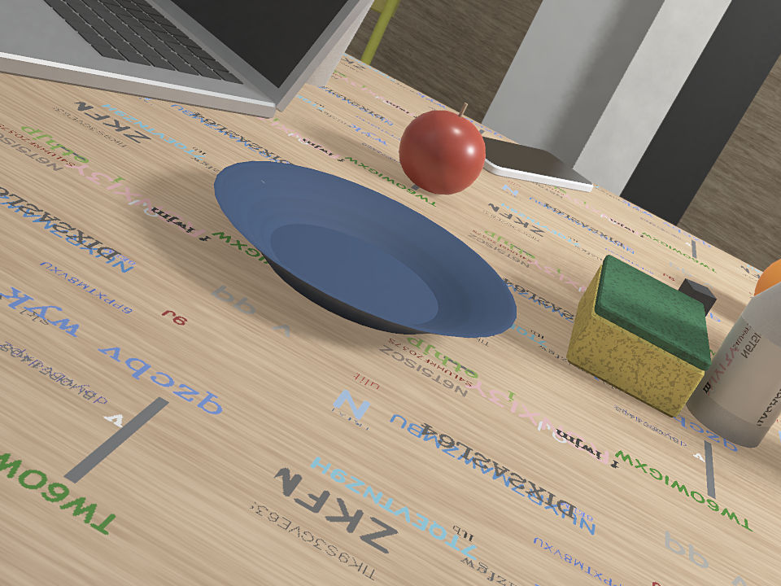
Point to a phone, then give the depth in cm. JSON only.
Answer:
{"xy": [531, 166], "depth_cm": 90.5}

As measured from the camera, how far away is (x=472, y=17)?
13.761 feet

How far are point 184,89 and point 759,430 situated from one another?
403mm

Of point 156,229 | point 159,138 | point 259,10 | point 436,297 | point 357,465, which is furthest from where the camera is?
point 259,10

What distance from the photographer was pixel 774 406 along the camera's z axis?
1.844 ft

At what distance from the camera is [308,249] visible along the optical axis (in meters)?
0.537

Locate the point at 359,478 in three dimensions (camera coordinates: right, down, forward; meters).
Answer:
(-0.011, 0.068, 0.380)

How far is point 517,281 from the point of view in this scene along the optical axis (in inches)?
25.55

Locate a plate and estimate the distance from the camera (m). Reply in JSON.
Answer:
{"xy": [364, 252], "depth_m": 0.567}

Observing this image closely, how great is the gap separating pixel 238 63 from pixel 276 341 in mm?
359

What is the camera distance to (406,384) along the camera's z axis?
0.462m

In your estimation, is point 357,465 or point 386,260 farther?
point 386,260

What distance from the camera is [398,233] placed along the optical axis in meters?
0.593

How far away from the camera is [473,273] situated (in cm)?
57.4

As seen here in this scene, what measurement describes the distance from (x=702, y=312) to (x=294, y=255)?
26.0cm

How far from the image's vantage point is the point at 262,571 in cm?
31.4

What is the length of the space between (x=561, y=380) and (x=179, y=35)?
15.79 inches

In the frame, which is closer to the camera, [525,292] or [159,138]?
[159,138]

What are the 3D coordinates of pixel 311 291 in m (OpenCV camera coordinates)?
(-0.037, -0.001, 0.478)
